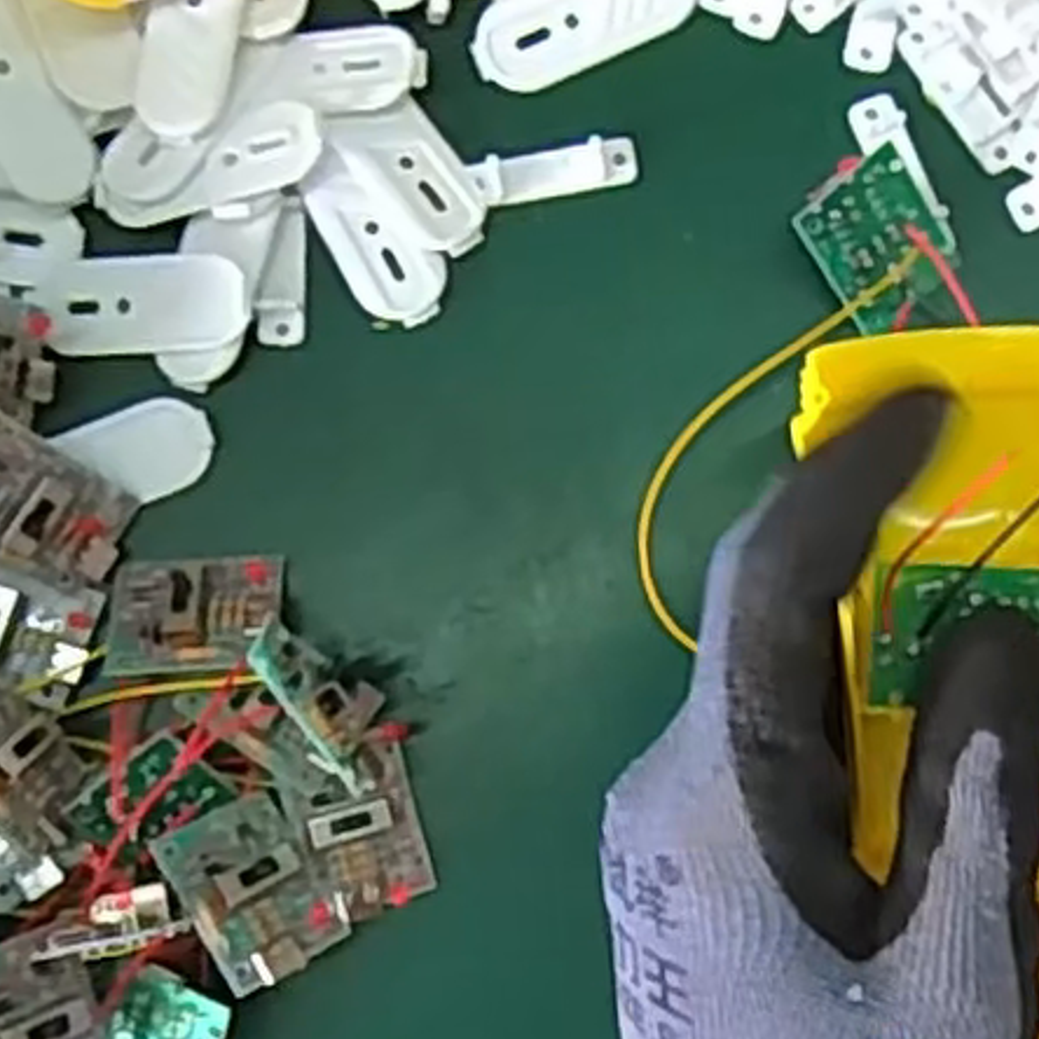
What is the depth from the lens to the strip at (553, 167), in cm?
31.9
